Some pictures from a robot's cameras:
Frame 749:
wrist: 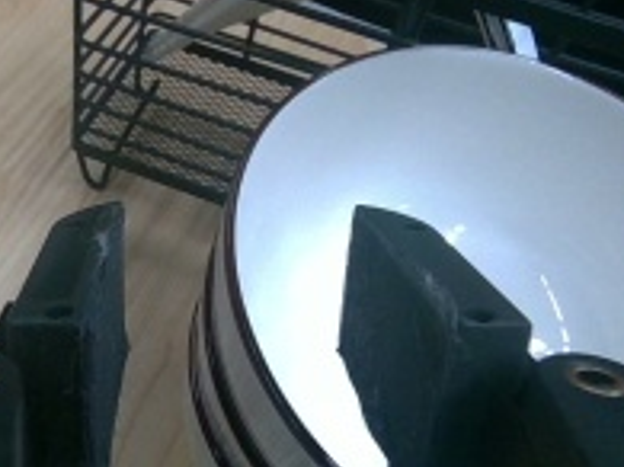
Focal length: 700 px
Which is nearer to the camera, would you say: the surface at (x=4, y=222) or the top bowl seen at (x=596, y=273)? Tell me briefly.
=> The top bowl seen at (x=596, y=273), it seems.
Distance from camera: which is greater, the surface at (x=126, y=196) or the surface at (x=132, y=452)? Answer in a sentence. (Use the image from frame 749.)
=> It's the surface at (x=126, y=196).
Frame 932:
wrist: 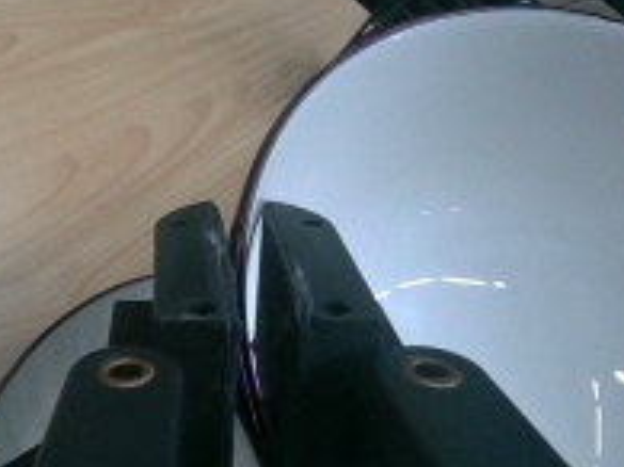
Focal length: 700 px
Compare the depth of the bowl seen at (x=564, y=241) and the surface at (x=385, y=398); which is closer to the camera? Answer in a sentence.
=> The closer one is the surface at (x=385, y=398).
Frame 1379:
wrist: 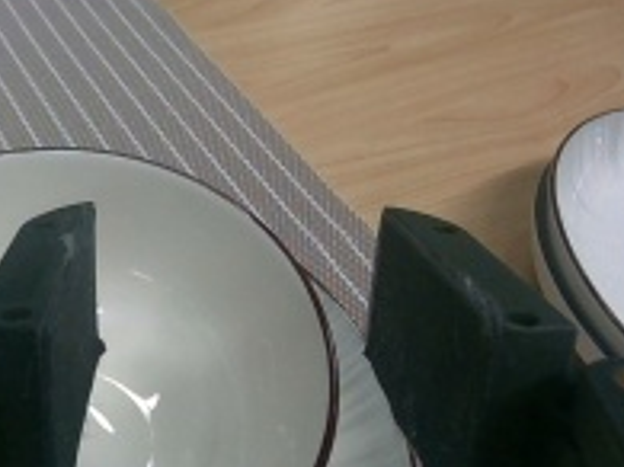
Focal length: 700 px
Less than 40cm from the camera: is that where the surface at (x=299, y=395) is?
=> yes
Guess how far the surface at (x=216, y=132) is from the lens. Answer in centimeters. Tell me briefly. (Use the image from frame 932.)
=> Around 31.0cm.
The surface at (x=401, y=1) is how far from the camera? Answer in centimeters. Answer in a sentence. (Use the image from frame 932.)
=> The surface at (x=401, y=1) sits about 32.6cm away.
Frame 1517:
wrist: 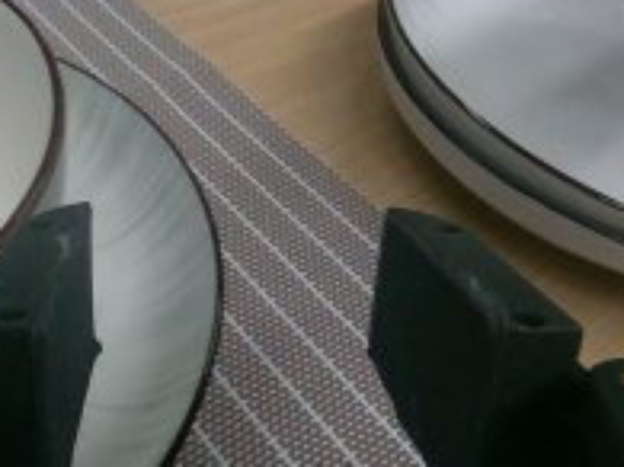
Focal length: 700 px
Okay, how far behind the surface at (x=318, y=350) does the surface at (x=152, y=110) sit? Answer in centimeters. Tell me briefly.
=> 4.8cm behind.
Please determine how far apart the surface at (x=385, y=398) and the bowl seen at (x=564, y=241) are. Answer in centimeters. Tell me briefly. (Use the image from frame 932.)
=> Best guess: 12.5cm.
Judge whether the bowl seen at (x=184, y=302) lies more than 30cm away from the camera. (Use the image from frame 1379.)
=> no
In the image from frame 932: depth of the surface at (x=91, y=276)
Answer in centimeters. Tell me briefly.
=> Around 22.0cm.
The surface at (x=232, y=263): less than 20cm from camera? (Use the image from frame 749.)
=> yes
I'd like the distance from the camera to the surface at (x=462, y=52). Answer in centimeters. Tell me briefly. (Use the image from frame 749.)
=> Looks like 16.8cm.
